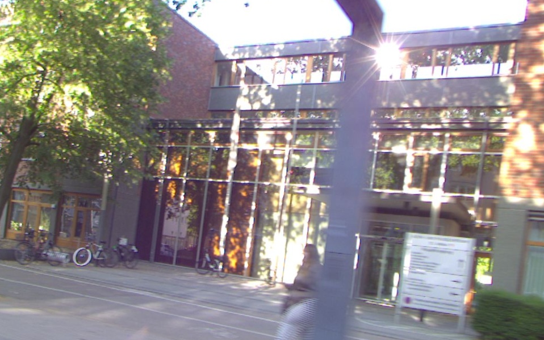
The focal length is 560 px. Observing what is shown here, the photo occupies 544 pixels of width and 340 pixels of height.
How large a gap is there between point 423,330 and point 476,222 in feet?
32.7

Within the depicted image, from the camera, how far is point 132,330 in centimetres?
838

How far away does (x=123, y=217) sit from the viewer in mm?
28281

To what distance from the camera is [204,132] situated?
28.5m

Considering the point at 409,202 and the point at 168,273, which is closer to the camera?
the point at 409,202

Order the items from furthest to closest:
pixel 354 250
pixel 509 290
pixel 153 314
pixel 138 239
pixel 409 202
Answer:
pixel 138 239 → pixel 409 202 → pixel 509 290 → pixel 153 314 → pixel 354 250

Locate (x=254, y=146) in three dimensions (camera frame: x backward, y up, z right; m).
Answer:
(-27.18, 1.08, -0.90)

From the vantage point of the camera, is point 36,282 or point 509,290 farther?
point 509,290

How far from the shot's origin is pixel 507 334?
12.4 m

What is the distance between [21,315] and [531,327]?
1026cm

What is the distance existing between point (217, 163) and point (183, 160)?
3570 millimetres

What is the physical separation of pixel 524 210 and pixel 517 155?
1.34 m

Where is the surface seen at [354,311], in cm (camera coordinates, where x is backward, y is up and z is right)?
(-362, -88, 53)

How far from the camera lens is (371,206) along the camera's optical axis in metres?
3.74

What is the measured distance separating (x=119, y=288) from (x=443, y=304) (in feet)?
27.1

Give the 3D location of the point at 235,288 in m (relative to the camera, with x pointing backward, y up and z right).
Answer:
(-19.52, -4.00, -1.28)

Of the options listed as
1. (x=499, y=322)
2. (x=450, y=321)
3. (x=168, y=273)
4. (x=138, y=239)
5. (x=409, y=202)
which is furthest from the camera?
(x=138, y=239)

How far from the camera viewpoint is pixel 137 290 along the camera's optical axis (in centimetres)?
1453

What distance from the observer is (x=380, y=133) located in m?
3.84

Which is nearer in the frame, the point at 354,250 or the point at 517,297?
the point at 354,250

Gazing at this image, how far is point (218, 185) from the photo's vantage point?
33493 mm

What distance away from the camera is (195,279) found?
2107 centimetres

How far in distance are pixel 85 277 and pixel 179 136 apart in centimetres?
1598
